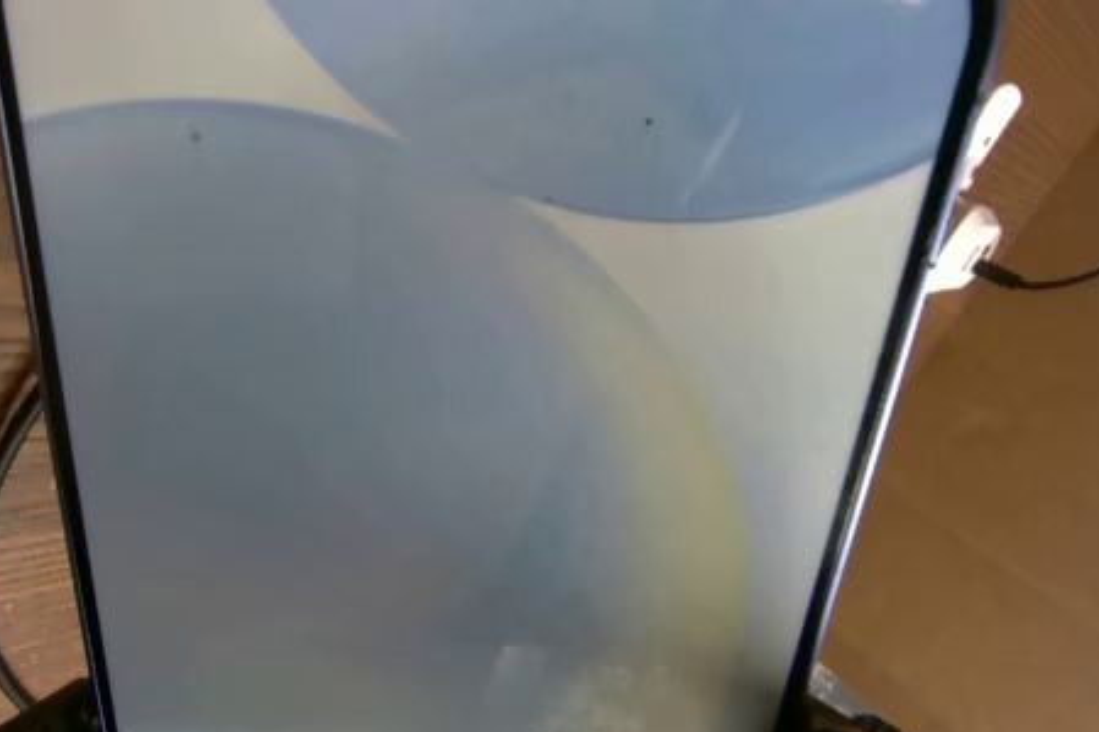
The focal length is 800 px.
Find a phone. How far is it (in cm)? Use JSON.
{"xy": [476, 255], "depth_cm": 6.8}
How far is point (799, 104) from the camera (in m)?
0.063
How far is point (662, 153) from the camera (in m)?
0.065
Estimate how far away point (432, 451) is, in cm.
7.4
